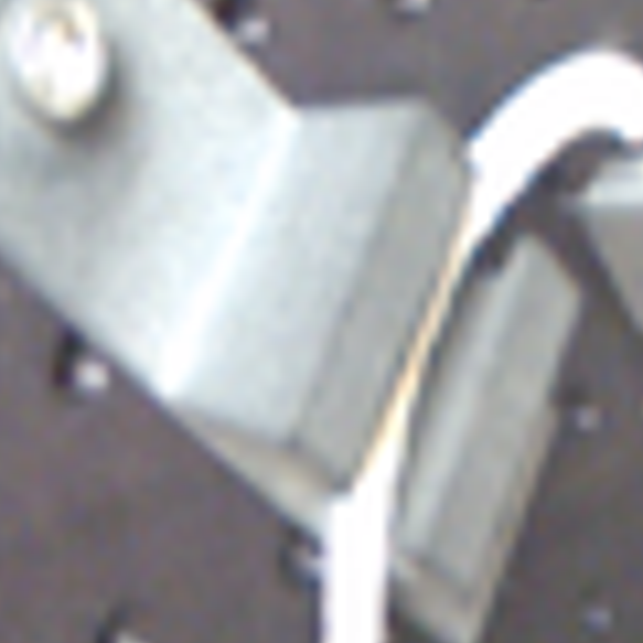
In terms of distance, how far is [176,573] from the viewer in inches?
4.80

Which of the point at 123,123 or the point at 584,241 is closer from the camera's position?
the point at 123,123

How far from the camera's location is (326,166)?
0.113 m

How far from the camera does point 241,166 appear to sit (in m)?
0.121

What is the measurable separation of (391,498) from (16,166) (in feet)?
0.157

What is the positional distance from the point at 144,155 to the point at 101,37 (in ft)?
0.033

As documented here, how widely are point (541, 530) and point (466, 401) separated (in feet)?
0.158

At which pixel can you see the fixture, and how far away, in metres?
(198, 208), 0.118 metres

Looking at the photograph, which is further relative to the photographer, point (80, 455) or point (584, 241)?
point (584, 241)

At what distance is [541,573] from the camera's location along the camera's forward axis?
154 millimetres

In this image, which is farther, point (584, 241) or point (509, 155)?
point (584, 241)

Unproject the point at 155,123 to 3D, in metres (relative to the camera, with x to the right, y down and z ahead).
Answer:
(-0.017, -0.015, 0.115)

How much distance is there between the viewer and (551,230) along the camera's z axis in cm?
15.1

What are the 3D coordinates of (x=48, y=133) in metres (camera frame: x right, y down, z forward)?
(-0.027, -0.014, 0.108)

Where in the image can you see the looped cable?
[359,584]

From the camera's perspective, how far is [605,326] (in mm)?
159

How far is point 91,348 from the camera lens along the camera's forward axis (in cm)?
11.7

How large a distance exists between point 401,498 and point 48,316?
38 millimetres

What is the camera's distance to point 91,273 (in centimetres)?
11.1
